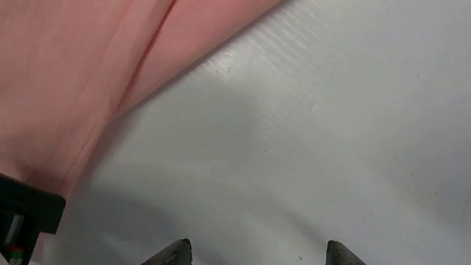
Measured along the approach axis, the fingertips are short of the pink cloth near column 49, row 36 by 180 millimetres.
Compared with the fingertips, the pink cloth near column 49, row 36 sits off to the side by 145 millimetres to the left.
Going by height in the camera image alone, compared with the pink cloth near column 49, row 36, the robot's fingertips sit lower.
